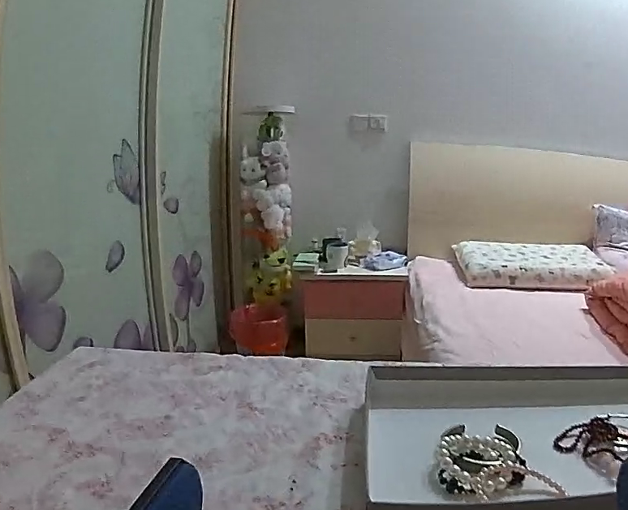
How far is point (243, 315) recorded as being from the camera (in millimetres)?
2156

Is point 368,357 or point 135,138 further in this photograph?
point 368,357

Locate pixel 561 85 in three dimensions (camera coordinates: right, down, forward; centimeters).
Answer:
(117.7, -88.0, 216.6)

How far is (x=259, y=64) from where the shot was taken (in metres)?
2.331

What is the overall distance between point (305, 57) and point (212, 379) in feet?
6.841

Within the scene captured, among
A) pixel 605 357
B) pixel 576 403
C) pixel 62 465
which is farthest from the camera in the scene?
pixel 605 357

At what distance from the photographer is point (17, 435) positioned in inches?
15.54

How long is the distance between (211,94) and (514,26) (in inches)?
57.93

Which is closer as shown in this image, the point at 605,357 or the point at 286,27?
the point at 605,357

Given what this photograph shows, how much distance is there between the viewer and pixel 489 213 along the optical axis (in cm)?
224.9

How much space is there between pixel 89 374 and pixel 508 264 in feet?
5.672

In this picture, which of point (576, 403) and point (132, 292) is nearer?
point (576, 403)

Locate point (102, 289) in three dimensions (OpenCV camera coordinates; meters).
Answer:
(-0.607, 0.082, 1.339)

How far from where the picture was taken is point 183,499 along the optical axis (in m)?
0.098

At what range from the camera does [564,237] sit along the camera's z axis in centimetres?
220.8

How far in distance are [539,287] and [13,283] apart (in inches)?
70.69

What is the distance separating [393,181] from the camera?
235.7 centimetres

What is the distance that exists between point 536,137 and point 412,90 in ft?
2.119

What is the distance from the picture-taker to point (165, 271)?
1.713 metres

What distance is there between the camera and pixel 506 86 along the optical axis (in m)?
2.207

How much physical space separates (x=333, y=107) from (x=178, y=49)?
86.3 centimetres

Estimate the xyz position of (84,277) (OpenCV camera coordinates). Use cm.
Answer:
(-62.1, 4.4, 124.9)

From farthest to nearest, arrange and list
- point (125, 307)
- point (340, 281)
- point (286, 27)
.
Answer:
point (286, 27) → point (340, 281) → point (125, 307)
